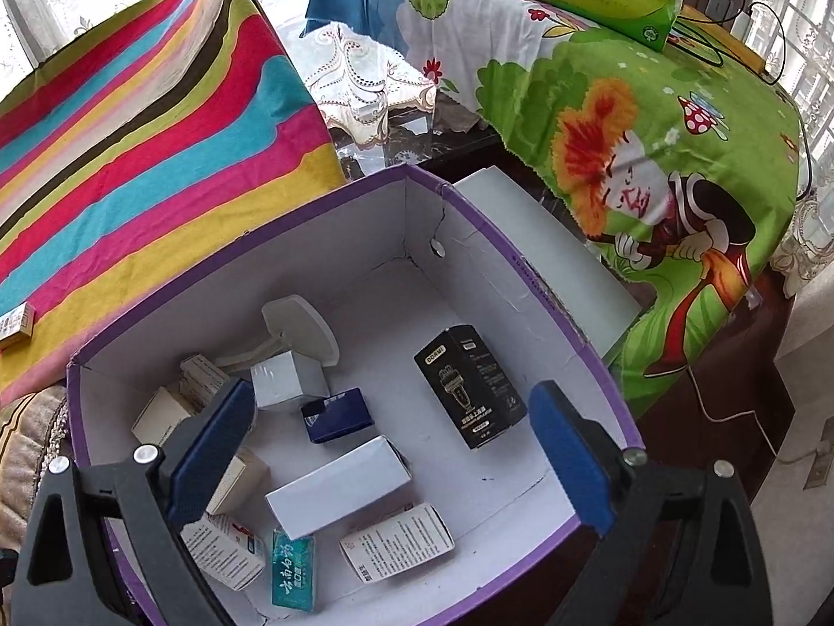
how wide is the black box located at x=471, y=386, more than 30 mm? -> yes
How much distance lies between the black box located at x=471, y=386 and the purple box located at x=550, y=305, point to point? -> 85 mm
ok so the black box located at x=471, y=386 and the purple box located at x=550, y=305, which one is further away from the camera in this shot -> the black box
